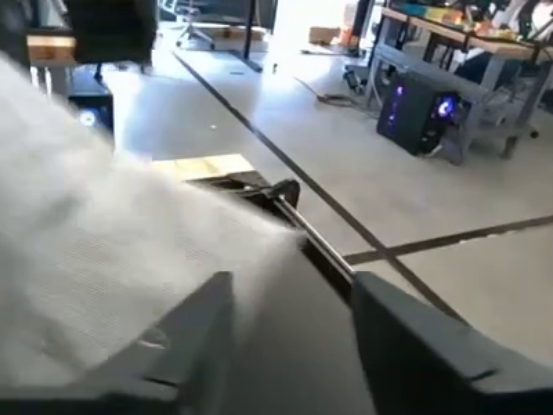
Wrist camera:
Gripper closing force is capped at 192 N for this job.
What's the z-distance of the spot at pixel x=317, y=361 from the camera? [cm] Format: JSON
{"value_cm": 51}
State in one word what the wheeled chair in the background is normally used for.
Sitting
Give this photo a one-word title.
Workshop
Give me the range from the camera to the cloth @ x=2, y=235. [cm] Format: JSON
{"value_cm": 14}
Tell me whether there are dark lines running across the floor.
Yes, dark lines cross the pale floor.
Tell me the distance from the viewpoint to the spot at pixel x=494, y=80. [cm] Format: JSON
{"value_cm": 308}
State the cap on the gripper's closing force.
192 N
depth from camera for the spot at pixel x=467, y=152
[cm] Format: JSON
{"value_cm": 355}
